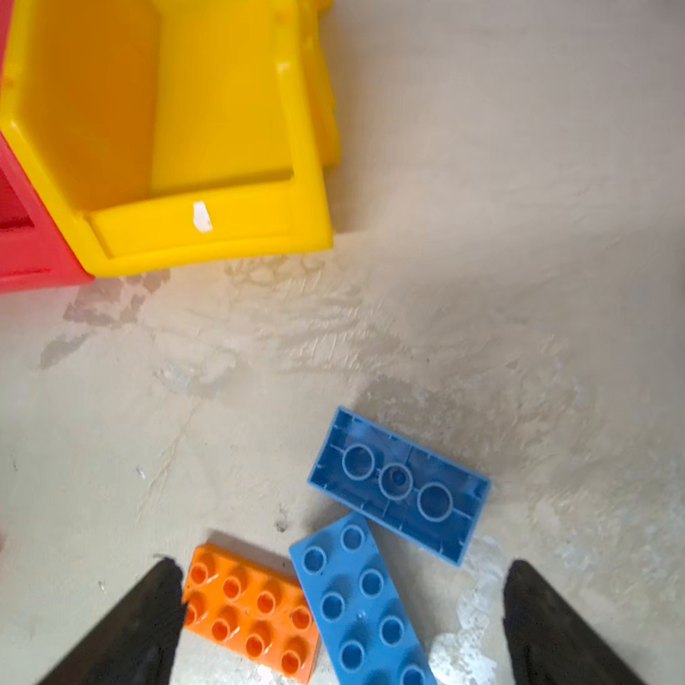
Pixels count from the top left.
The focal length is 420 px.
Forward gap along the gripper's axis between gripper tips and the studded blue lego at (363, 624)?
1: 2.0cm 2: 3.7cm
Answer: 2
what's the side-to-side gap from the fingers to the studded blue lego at (363, 624)
Answer: right: 0.9cm
How far does the upturned blue lego at (398, 485) sit to either side of the jaws?
1: left: 2.4cm 2: right: 2.4cm
Answer: 2
Depth of the upturned blue lego at (398, 485) from the viewer?
1: 36.5cm 2: 77.9cm 3: 17.0cm 4: 166.6cm
Answer: 3
in gripper frame, up/down to the studded blue lego at (363, 624)?
1: down: 6.8cm 2: up: 6.8cm
Answer: 1
